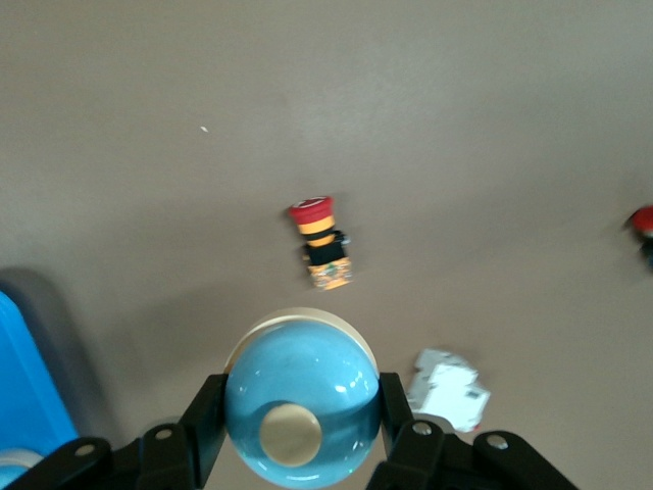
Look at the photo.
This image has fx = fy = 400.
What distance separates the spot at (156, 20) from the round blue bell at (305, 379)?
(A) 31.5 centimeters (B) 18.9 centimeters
(A) 31.5 centimeters
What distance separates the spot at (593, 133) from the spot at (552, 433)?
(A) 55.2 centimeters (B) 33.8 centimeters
(B) 33.8 centimeters
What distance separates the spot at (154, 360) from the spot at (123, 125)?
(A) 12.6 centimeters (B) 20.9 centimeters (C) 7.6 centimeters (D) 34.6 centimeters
(B) 20.9 centimeters
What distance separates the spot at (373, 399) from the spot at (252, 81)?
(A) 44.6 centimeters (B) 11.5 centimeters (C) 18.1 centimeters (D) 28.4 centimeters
(D) 28.4 centimeters
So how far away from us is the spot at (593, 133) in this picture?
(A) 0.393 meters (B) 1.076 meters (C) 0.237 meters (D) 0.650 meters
(A) 0.393 meters
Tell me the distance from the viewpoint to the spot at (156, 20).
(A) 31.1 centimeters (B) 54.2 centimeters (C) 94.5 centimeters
(A) 31.1 centimeters
